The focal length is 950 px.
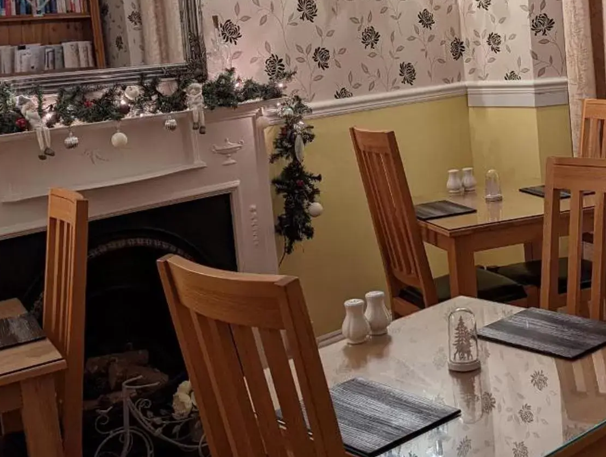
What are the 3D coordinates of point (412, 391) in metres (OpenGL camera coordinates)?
(0.22, -0.32, -1.92)

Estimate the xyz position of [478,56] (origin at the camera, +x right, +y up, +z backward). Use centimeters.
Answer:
(86, 85, -458)

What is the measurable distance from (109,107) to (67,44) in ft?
0.98

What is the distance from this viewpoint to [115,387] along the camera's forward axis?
3639 millimetres

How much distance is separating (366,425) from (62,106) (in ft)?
6.56

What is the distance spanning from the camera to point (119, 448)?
3578mm

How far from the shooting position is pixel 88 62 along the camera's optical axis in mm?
3564

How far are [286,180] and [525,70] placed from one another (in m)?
1.28

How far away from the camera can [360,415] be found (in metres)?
1.83

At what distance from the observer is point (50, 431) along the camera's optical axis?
2.45 meters

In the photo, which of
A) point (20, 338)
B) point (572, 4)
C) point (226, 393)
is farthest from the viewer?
point (572, 4)

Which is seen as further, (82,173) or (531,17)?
(531,17)

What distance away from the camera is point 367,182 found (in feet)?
11.8

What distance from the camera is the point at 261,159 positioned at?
388 cm

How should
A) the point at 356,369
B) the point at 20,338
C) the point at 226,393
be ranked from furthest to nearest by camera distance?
the point at 20,338 → the point at 356,369 → the point at 226,393

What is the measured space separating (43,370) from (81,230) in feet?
1.24

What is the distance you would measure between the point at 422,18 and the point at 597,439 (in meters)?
3.16

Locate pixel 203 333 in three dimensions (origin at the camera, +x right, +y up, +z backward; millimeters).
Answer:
(-160, -170, -1655)

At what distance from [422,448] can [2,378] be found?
1139 millimetres

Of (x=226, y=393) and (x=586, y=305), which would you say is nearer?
(x=226, y=393)

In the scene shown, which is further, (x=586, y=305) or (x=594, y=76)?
(x=594, y=76)

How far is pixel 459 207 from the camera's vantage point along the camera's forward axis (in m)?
3.65

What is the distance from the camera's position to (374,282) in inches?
178
